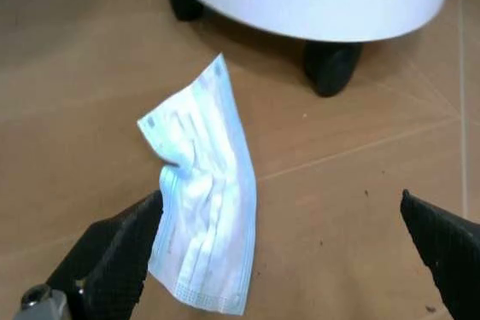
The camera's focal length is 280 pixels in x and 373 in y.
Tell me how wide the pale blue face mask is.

3.3 inches

